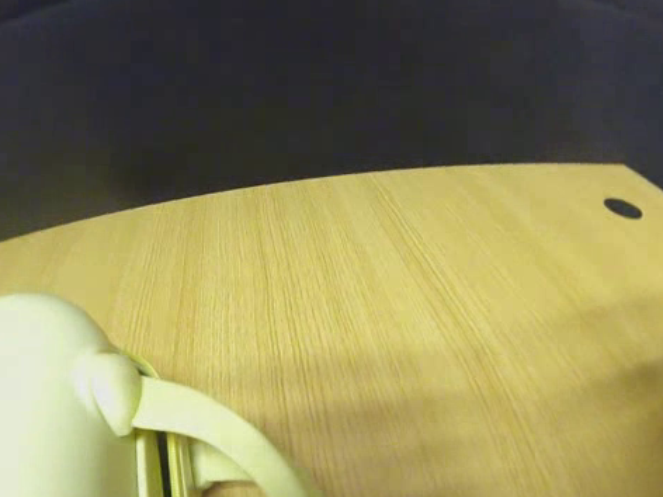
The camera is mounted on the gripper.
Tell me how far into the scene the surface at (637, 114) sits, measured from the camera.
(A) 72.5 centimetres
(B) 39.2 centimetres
B
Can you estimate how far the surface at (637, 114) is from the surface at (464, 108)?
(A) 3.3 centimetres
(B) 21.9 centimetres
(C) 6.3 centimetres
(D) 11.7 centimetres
B
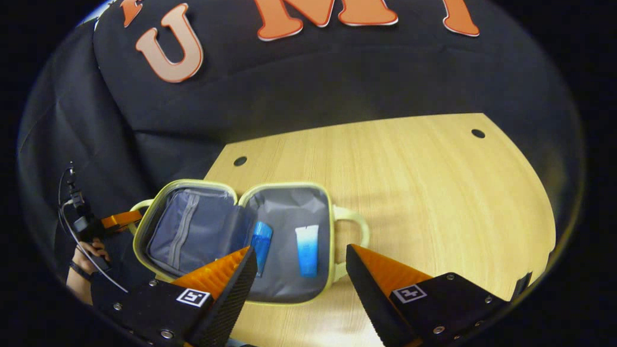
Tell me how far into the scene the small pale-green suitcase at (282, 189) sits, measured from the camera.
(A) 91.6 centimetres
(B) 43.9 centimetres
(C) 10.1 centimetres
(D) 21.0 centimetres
B
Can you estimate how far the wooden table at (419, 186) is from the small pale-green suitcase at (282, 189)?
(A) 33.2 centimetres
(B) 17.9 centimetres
A
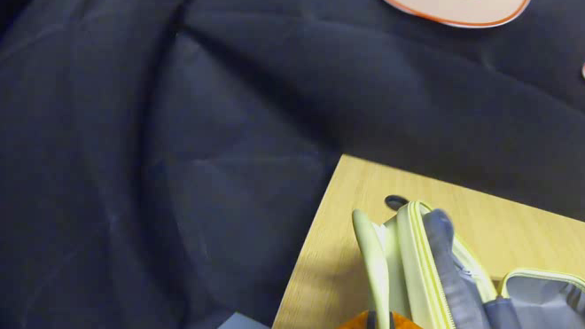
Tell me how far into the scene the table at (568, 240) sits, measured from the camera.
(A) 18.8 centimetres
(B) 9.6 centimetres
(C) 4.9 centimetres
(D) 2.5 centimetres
A
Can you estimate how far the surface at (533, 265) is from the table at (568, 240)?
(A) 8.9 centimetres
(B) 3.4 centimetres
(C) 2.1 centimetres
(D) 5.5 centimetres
A
